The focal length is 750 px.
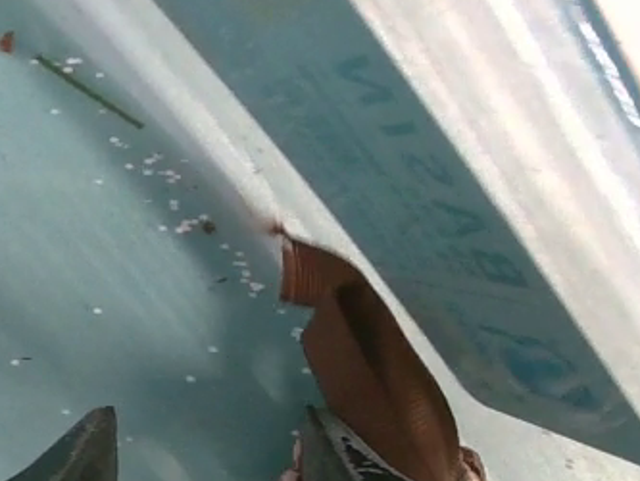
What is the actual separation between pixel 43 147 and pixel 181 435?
6.7 centimetres

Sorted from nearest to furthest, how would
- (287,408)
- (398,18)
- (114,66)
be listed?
(398,18), (114,66), (287,408)

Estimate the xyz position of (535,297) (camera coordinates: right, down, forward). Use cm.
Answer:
(2.8, 0.8, 10.2)

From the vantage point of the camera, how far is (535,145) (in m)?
0.085

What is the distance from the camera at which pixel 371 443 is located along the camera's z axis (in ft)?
0.477

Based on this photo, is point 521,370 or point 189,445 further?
point 189,445

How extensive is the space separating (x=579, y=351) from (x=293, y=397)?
7.6 centimetres

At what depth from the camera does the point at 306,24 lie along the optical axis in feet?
0.307

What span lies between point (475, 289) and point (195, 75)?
0.068 meters

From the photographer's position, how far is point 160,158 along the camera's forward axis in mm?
147

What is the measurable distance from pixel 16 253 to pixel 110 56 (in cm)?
4.1

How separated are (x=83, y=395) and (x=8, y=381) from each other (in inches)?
0.61

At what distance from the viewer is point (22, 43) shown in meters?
0.135

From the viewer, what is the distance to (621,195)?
3.44 inches

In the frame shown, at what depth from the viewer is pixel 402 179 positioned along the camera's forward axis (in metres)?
0.106

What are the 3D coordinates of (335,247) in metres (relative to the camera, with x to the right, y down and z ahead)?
(0.003, 0.002, 0.161)

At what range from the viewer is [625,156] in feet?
0.281

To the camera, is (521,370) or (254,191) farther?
(254,191)

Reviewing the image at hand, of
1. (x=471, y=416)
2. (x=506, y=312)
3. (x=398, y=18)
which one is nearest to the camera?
(x=398, y=18)

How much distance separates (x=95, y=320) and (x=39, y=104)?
0.141 feet

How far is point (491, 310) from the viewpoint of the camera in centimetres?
11.6

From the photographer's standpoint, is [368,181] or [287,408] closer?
[368,181]

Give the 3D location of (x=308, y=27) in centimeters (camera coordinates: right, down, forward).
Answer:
(-0.2, -2.5, 9.4)
